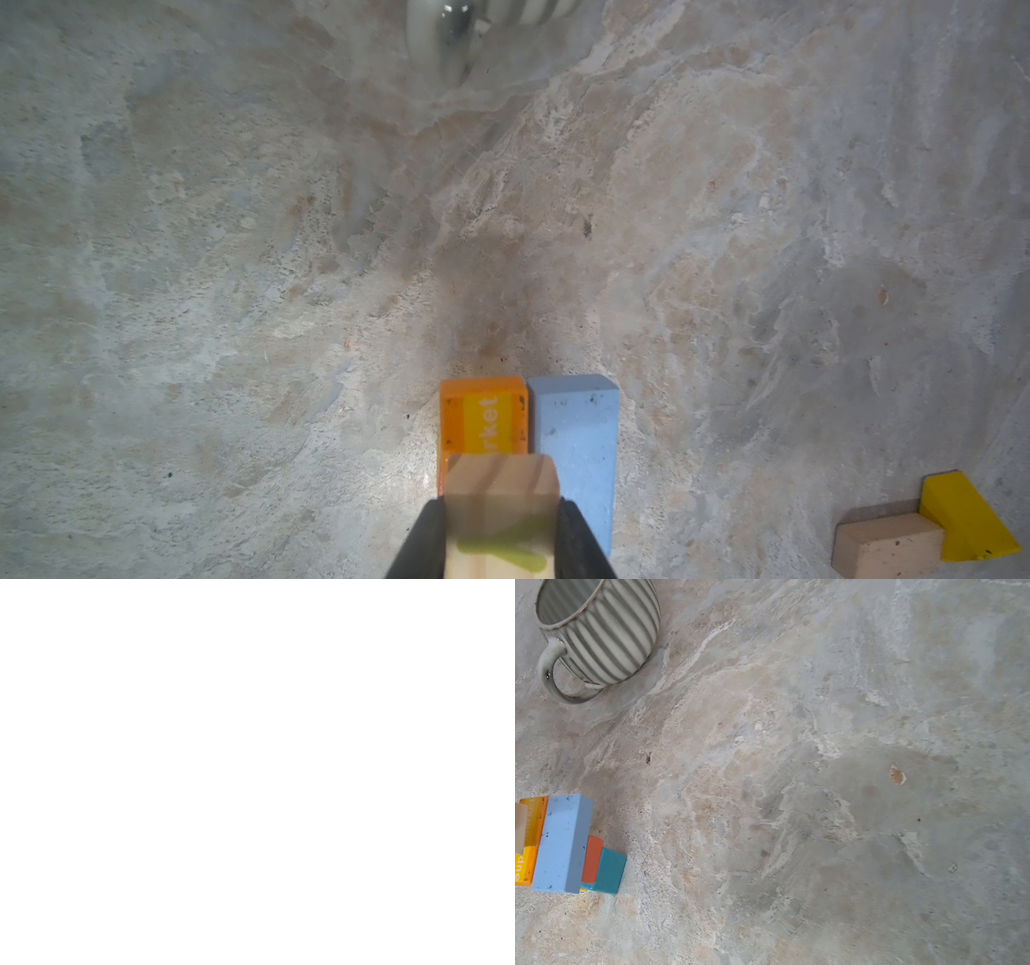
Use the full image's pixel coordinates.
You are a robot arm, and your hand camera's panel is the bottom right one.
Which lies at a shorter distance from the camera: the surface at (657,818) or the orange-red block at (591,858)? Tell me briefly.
The orange-red block at (591,858) is in front.

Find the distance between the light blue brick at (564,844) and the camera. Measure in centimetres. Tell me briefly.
Around 16.7 cm.

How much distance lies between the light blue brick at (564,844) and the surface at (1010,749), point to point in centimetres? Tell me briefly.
roughly 25.6 cm

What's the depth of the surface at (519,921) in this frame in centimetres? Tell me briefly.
Approximately 21.3 cm.

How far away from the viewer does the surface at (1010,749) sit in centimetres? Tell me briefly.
Depth: 21.3 cm.

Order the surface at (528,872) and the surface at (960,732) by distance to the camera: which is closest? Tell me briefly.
The surface at (528,872) is closer.

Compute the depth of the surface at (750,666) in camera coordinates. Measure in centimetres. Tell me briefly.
Approximately 27.0 cm.

